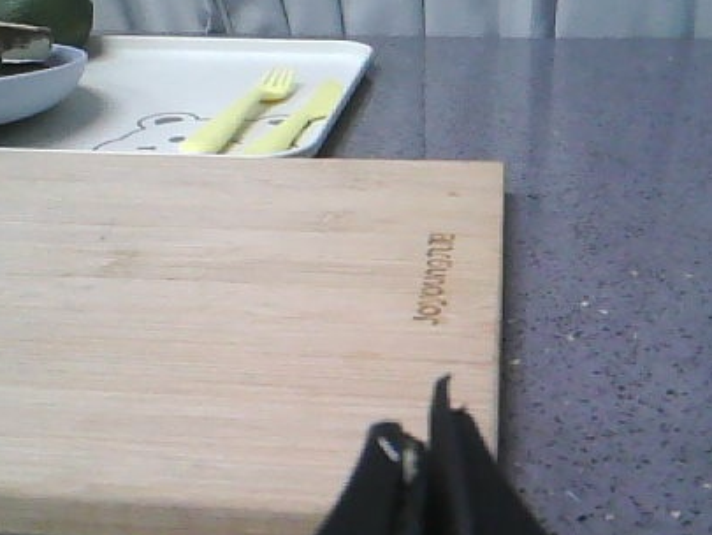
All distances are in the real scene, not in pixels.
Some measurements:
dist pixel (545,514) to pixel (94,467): 11.7 cm.
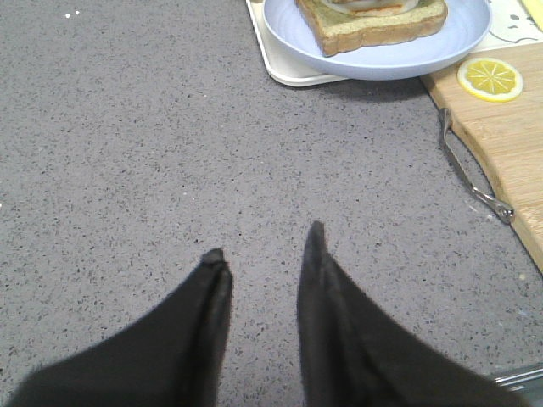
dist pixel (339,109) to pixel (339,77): 3.4 cm.
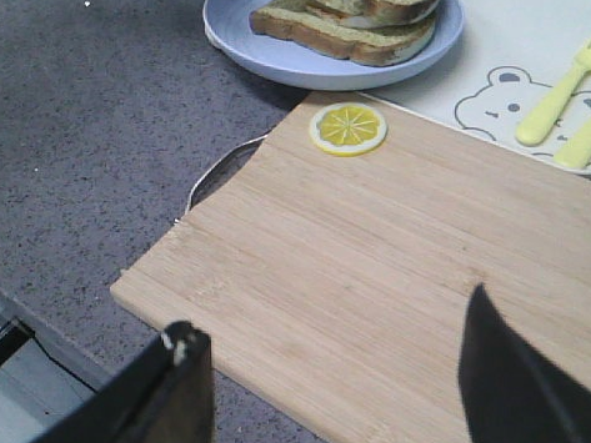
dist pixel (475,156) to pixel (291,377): 20.8 cm.
